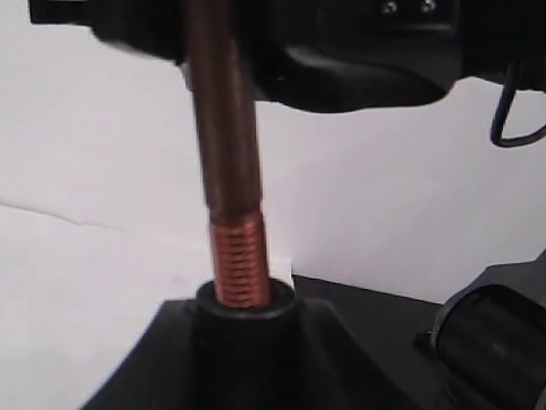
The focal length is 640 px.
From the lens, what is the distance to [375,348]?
67.1cm

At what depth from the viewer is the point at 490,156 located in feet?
2.364

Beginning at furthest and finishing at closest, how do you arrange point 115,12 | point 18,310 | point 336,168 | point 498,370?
point 336,168
point 18,310
point 498,370
point 115,12

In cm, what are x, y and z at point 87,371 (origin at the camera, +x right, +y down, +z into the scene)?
(-15.3, 13.7, 53.2)

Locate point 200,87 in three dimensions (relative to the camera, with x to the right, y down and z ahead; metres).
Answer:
(-0.011, -0.018, 0.098)

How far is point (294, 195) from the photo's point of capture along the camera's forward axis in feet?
2.421

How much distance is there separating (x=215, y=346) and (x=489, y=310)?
1.296ft

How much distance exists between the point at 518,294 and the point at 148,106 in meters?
0.420

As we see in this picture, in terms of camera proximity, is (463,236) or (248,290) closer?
(248,290)

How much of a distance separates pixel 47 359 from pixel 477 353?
338 mm

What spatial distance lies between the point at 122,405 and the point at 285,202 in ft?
2.172

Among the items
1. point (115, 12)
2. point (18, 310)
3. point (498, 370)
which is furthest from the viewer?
point (18, 310)

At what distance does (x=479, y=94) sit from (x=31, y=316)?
0.501 meters

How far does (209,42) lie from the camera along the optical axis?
3.73 inches

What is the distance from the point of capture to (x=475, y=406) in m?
0.465

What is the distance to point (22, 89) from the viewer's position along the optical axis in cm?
68.8

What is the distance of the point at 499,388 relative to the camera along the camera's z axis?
1.460ft

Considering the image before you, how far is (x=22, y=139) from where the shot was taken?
2.340ft

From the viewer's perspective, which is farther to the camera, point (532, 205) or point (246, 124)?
point (532, 205)

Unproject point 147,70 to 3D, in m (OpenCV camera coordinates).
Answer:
(-0.135, -0.144, 0.677)

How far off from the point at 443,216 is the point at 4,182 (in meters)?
0.509

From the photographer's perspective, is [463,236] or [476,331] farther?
[463,236]

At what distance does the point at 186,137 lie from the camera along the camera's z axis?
0.709 m
